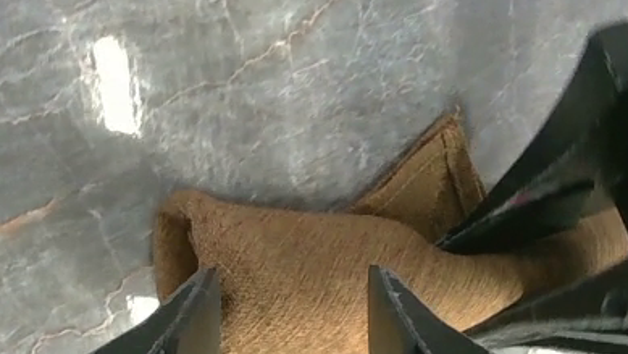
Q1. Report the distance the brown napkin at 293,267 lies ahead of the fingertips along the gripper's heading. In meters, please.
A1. Estimated 0.024 meters.

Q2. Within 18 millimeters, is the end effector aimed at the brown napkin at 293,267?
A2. No

